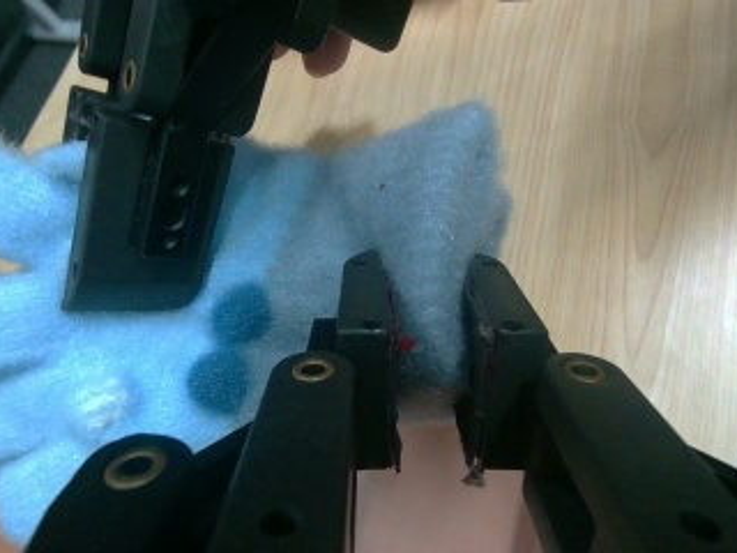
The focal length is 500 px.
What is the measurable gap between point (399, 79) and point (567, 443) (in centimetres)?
29.8

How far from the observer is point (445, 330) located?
0.085m

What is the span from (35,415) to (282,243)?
0.075 metres

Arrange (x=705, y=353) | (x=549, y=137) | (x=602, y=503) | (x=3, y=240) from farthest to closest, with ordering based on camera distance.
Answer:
1. (x=549, y=137)
2. (x=705, y=353)
3. (x=3, y=240)
4. (x=602, y=503)

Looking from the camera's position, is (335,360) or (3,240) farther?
(3,240)

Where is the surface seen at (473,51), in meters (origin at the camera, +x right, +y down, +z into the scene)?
(0.066, -0.141, 0.311)

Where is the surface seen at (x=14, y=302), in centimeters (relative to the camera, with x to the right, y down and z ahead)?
(-8.2, 0.6, 11.5)

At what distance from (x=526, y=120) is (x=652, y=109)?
0.064 metres

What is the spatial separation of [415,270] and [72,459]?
99 millimetres

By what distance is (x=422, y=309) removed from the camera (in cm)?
8.7

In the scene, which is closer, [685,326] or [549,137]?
[685,326]

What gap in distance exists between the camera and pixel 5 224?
107mm

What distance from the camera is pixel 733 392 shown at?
204mm

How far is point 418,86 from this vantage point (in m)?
0.314

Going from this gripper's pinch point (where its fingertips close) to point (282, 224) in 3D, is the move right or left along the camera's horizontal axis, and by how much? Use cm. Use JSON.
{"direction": "left", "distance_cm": 3.1}

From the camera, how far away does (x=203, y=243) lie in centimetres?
11.8

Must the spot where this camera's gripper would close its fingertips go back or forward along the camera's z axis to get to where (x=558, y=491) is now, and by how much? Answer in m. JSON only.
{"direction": "back", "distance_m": 0.043}

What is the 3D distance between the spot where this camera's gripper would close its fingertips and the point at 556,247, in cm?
16.1

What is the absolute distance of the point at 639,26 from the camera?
0.925 feet

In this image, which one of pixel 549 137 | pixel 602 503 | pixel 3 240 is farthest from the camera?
pixel 549 137

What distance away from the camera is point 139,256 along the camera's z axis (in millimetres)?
120

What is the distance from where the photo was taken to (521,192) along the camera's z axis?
0.266 metres

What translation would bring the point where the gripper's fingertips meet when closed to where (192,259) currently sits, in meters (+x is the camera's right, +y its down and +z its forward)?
(-0.053, -0.011, 0.006)

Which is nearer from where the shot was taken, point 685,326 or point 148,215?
point 148,215

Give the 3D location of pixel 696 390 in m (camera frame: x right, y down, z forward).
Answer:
(0.139, 0.048, 0.208)

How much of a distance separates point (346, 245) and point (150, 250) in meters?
0.050
